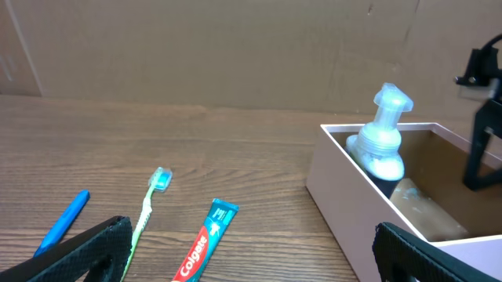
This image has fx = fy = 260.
If this photo were printed and then turned round through a half circle, which side would the green toothbrush at (161, 177) be on, left or right? -> right
To bring the green toothbrush at (161, 177) and the gripper together by moving only the green toothbrush at (161, 177), which way should it go in the camera view: left or right? -> right
